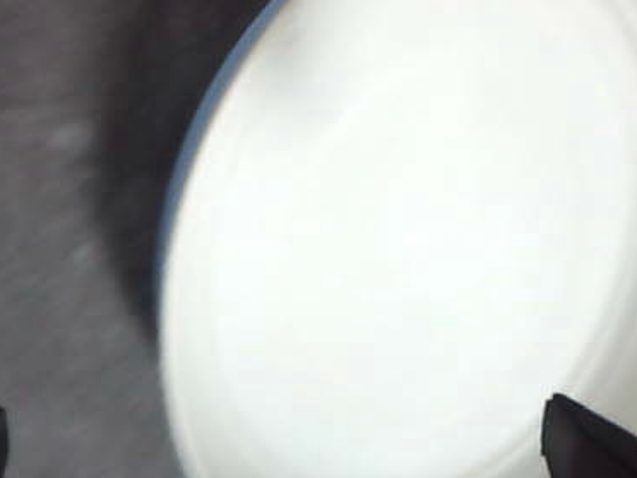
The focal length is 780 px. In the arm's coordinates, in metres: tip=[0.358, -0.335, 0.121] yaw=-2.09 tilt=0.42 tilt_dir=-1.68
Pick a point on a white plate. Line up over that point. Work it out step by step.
White plate: pixel (458, 194)
Going straight down, the gripper lands at: (170, 305)
Error right in the picture ≈ 0.093 m
Error up in the picture ≈ 0.019 m
Picture right, in the arm's axes = (cos(yaw), sin(yaw)) = (cos(-2.09), sin(-2.09)) = (-0.496, -0.868)
Picture up, in the arm's axes = (-sin(yaw), cos(yaw)) = (0.868, -0.496)
Move = error right · picture right + error up · picture up = 0.093 · (-0.496, -0.868) + 0.019 · (0.868, -0.496) = (-0.030, -0.090) m
New position = tip + move = (0.358, -0.335) + (-0.030, -0.090) = (0.328, -0.425) m
Distance to move = √((-0.030)² + (-0.090)²) = 0.095 m
Lined up before the move (within 0.02 m)? 0.095 ≥ 0.02, so no
